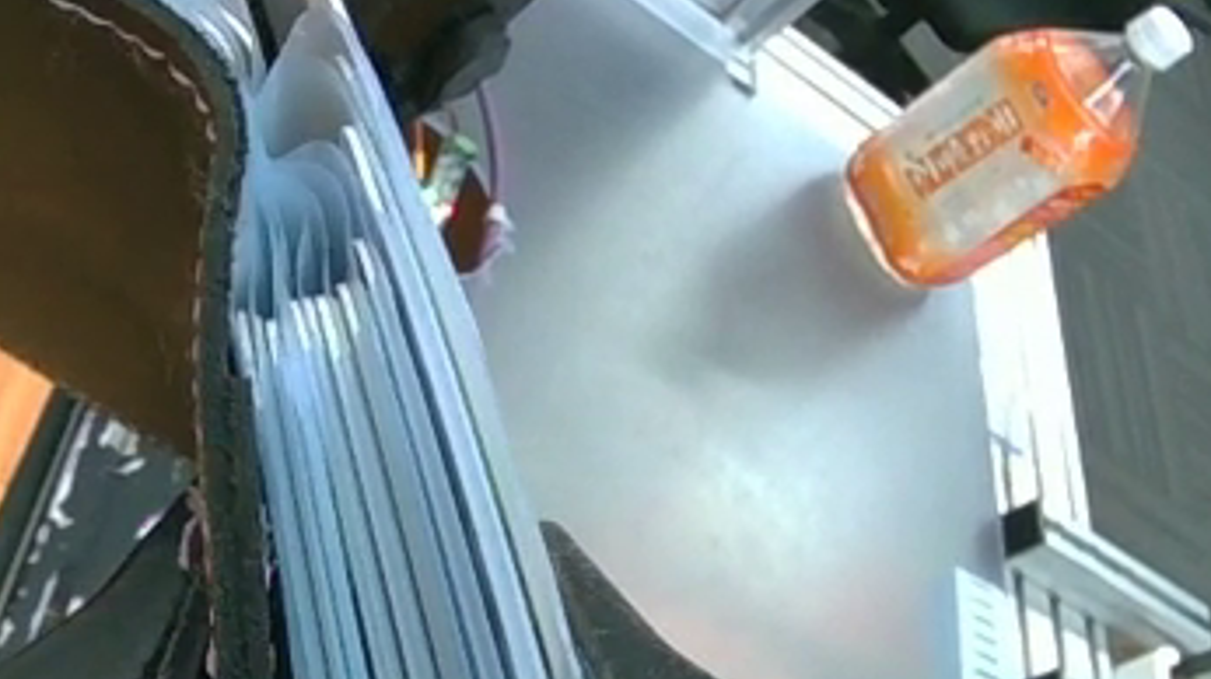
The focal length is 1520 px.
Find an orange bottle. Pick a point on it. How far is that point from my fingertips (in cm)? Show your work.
Where the fingertips would meet: at (394, 536), depth: about 14.9 cm
Orange bottle: at (1009, 148), depth: about 83.9 cm
Forward = object depth - fingertip depth = 83.9 - 14.9 = 69.0 cm
Right of the fingertips: about 33.9 cm
Down from the fingertips: about -12.9 cm
Distance = sqrt(forward^2 + right^2 + down^2) = sqrt(69.0^2 + 33.9^2 + (-12.9)^2) = 78.0 cm
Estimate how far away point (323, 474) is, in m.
0.099
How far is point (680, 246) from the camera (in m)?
0.815
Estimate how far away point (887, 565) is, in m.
0.780
